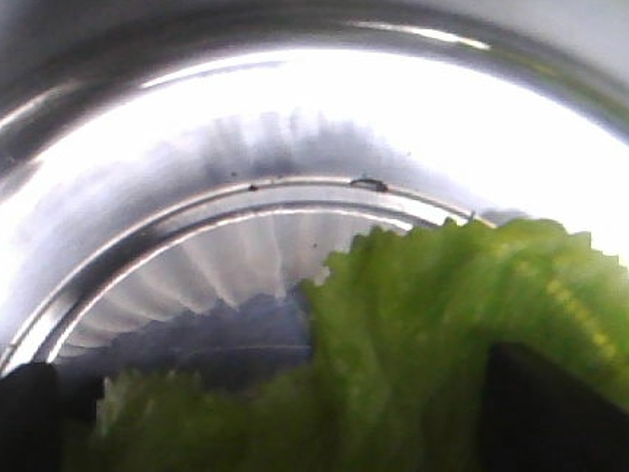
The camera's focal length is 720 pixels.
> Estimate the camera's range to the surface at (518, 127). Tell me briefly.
The surface at (518, 127) is at a depth of 128 mm.
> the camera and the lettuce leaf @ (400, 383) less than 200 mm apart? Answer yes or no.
Yes
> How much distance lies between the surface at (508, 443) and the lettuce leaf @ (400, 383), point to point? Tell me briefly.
Measured point to point, the surface at (508, 443) and the lettuce leaf @ (400, 383) are 17 mm apart.
